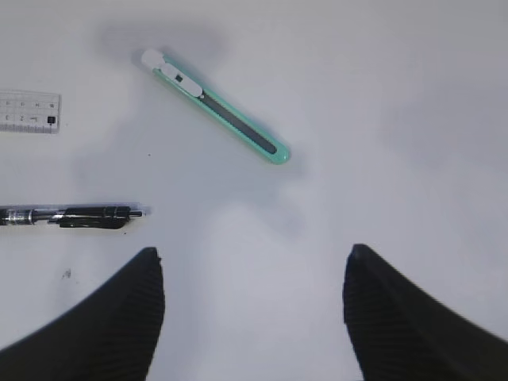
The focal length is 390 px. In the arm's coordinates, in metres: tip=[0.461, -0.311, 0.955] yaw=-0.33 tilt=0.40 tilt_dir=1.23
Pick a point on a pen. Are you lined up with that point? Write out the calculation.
Pen: at (103, 217)
Where the gripper would land: (246, 203)
Error right in the image ≈ -0.100 m
Error up in the image ≈ -0.008 m
Image right, in the arm's axes = (cos(yaw), sin(yaw)) = (cos(-0.33), sin(-0.33)) = (0.946, -0.324)
Image up, in the arm's axes = (-sin(yaw), cos(yaw)) = (0.324, 0.946)
Move = error right × image right + error up × image up = -0.100 × (0.946, -0.324) + (-0.008) × (0.324, 0.946) = (-0.097, 0.025) m
New position = tip + move = (0.461, -0.311) + (-0.097, 0.025) = (0.364, -0.286) m
Distance to move = √((-0.097)² + 0.025²) = 0.100 m
Lined up (within 0.02 m)? 0.100 ≥ 0.02, so no
